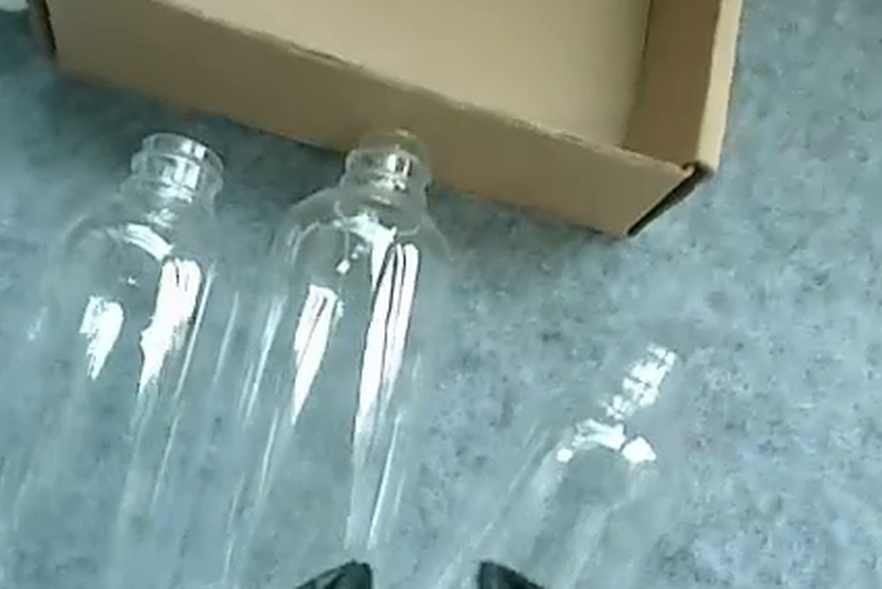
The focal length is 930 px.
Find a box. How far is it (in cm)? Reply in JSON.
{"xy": [387, 21], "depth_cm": 24.3}
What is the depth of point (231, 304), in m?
0.22
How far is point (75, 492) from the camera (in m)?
0.20
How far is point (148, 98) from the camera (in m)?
0.22
